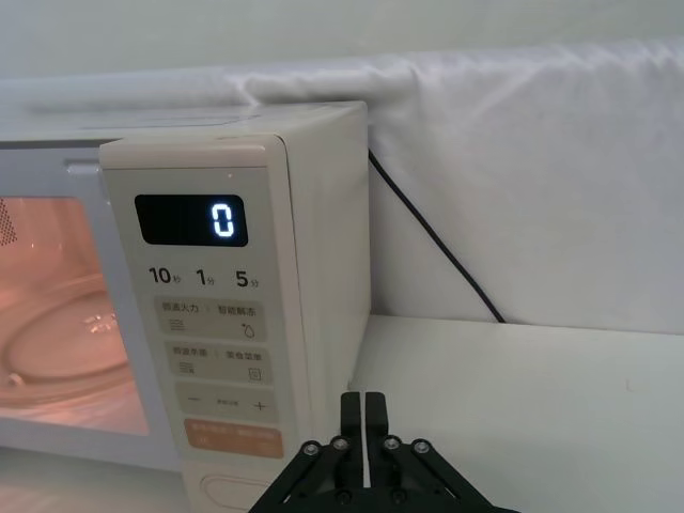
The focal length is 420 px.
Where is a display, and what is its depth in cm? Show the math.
Position in the image: (179, 219)
Edge pixels: (191, 196), (191, 245)
Apparent span = 245 - 196 = 49 px
Physical span ≈ 2.3 cm
Distance from the camera = focal length · physical span / apparent span = 420 · 2.3 / 49 = 19.7 cm
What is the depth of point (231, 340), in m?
0.21
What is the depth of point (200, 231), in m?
0.19
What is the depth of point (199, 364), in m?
0.22
